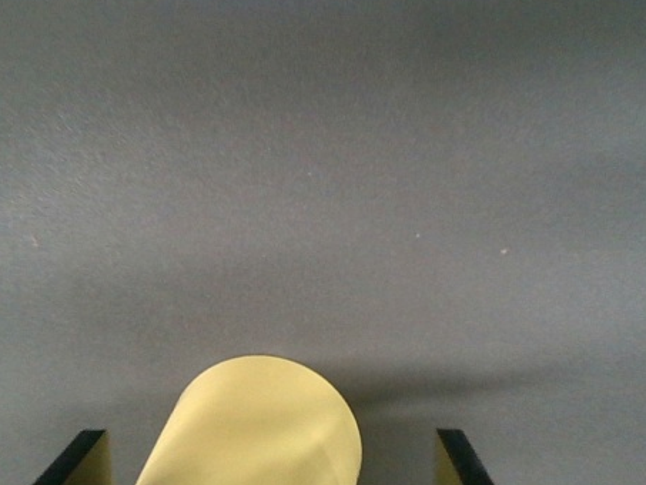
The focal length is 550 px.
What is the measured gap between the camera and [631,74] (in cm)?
19.1

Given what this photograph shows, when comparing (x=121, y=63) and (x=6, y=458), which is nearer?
(x=121, y=63)

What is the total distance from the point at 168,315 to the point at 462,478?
12.6 centimetres

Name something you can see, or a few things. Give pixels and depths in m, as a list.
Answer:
- yellow cup [250,481]: 0.142 m

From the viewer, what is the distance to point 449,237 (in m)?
0.200

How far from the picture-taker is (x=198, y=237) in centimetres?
20.3

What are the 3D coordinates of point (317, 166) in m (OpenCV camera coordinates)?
(-0.002, -0.027, 0.198)

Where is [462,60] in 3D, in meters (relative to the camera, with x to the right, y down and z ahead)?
(0.048, -0.062, 0.192)

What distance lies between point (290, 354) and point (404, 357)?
43 mm

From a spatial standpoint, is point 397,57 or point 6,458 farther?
point 6,458

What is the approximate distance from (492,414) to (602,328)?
50 millimetres

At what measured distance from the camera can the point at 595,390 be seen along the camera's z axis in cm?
20.5

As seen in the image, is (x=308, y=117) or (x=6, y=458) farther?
(x=6, y=458)

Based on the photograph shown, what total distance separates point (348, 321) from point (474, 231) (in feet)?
0.183

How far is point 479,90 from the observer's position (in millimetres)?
193

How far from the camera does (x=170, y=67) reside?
19.5 centimetres

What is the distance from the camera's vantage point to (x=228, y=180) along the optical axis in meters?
0.200

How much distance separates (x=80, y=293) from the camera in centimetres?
20.7
